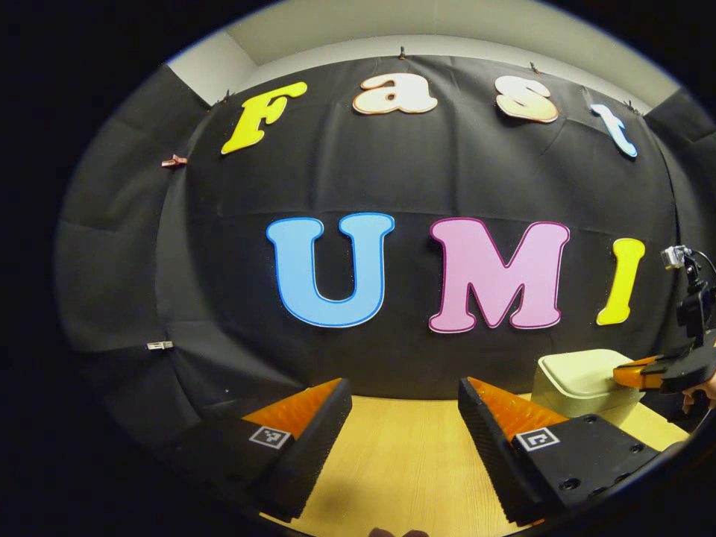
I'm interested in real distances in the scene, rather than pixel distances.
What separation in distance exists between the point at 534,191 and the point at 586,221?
0.616 feet

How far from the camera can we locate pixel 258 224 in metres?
0.617

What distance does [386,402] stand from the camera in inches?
25.92

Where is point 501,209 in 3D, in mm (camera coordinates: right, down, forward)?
(329, -162, 471)

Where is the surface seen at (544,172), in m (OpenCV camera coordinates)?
(0.466, -0.297, 0.432)

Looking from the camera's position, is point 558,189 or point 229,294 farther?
point 229,294

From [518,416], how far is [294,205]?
2.057ft

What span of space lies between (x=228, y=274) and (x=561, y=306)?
0.940 m

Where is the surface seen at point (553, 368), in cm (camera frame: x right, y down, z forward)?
(33.9, 20.8, 28.3)

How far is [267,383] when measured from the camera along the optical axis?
693mm

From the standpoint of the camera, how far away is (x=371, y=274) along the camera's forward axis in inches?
21.70

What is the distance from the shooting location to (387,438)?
466mm

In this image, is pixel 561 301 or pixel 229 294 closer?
pixel 561 301

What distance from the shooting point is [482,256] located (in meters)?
0.490

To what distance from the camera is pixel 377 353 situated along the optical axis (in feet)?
1.916

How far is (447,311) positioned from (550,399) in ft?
1.075

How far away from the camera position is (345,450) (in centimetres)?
42.4

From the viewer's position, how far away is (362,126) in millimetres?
543

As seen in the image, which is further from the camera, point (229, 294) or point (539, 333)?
point (229, 294)

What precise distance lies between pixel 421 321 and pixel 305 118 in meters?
0.736

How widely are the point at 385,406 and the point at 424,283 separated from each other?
47.1cm
